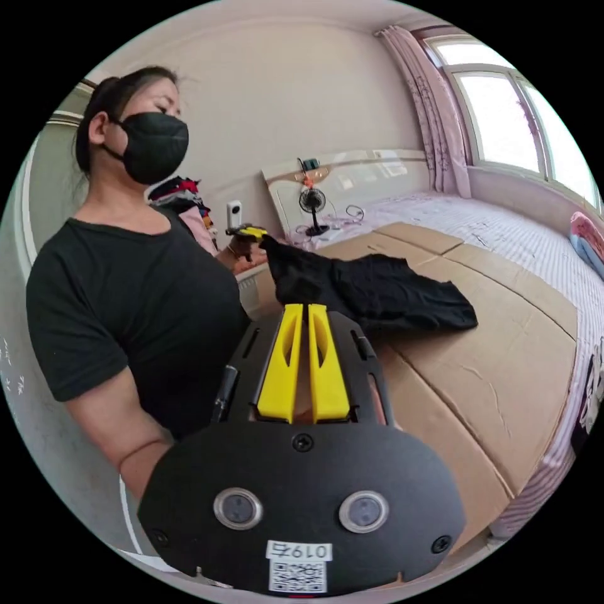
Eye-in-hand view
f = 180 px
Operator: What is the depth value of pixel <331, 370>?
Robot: 7 centimetres
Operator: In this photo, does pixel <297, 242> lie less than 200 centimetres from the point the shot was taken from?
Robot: Yes
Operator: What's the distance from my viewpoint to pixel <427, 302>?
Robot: 39 centimetres
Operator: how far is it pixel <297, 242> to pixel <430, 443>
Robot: 115 centimetres
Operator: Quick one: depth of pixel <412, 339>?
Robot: 33 centimetres
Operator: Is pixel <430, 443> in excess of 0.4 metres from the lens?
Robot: No
